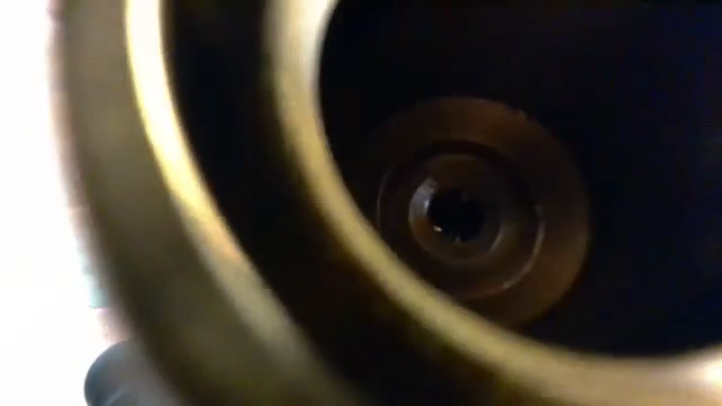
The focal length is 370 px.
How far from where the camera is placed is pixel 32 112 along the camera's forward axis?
0.836 feet

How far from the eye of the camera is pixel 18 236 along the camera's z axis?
0.23 metres

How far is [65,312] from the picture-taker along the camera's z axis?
0.21m

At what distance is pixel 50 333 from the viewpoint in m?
0.21

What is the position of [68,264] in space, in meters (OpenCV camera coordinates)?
(-0.183, 0.036, 0.224)

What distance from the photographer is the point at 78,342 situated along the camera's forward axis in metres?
0.21

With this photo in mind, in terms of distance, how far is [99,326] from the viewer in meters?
0.21

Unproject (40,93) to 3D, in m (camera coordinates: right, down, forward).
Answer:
(-0.231, -0.081, 0.259)

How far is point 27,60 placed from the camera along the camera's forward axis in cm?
26.7

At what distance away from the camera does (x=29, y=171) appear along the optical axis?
241mm

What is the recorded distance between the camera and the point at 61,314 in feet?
0.71
